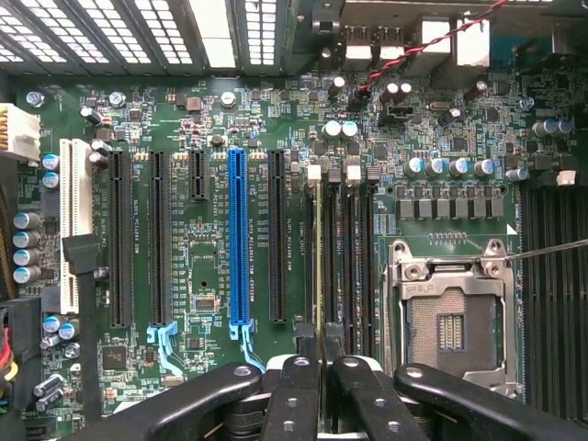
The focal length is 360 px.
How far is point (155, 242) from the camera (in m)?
0.186
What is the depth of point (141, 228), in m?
0.191
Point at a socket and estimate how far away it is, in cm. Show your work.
Pixel: (449, 317)
Endpoints: (394, 319), (514, 316)
Apparent span = sqrt((514 - 394)^2 + (319 - 316)^2) = 120 px
Physical span ≈ 7.0 cm
Depth = focal length * physical span / apparent span = 360 * 7.0 / 120 = 21.0 cm
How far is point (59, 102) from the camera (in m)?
0.190
